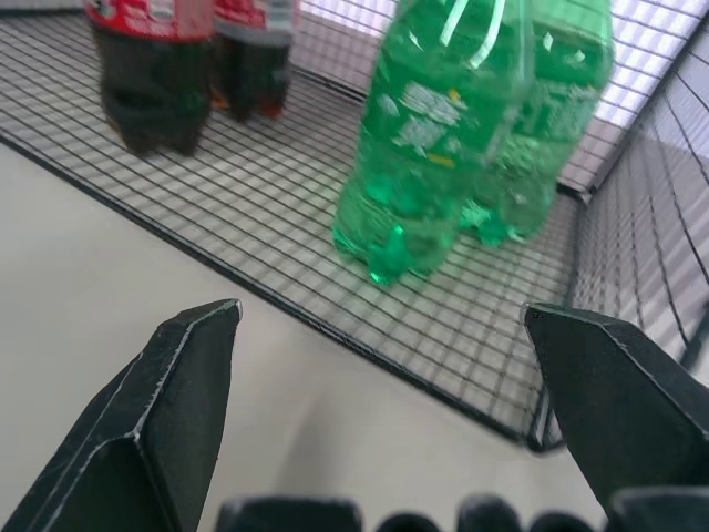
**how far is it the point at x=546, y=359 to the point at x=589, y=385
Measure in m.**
Around 0.016 m.

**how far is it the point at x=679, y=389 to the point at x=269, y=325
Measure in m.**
Around 0.143 m.

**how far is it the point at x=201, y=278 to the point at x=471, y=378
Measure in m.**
Around 0.124 m.

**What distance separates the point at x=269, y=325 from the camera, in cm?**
18.0 cm from the camera.

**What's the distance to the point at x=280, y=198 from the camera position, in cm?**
Somewhere near 25.7 cm.

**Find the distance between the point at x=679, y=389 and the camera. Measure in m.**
I'd say 0.062 m.

